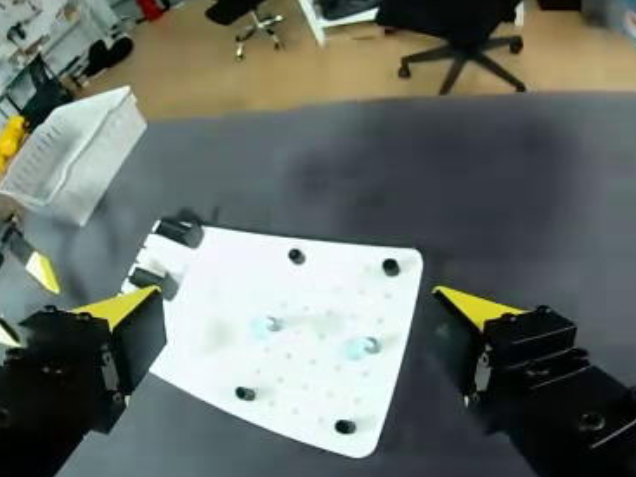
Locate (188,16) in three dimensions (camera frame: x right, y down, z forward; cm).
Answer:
(-142.5, -234.5, 325.7)

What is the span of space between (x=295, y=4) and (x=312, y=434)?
2.869 meters

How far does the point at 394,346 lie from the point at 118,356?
7.89 inches

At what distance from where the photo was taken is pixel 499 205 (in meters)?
0.271

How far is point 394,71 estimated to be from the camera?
1.563 metres

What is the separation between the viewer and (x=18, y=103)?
2.638m

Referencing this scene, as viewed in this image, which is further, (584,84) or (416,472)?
(584,84)

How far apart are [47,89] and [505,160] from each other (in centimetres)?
319.3

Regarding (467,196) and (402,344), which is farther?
(467,196)

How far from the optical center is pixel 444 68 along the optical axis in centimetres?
146.0

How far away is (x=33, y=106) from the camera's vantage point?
2216 mm

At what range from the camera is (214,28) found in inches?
106.04

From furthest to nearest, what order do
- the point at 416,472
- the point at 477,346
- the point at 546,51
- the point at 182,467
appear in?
the point at 546,51 → the point at 182,467 → the point at 416,472 → the point at 477,346

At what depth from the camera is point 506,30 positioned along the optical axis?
141.5 centimetres

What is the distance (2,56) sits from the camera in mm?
2667

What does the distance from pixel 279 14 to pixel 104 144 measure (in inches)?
94.90

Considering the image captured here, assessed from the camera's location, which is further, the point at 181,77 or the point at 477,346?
the point at 181,77

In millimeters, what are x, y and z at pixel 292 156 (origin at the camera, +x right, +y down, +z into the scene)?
(-28, -88, 391)

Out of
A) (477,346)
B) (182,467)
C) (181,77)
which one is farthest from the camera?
(181,77)

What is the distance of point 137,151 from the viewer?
0.533 metres

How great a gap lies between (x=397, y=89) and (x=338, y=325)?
1.467 metres

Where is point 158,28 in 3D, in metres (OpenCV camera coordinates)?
(-1.858, -2.337, 3.423)

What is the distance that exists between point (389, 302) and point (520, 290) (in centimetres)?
9.7
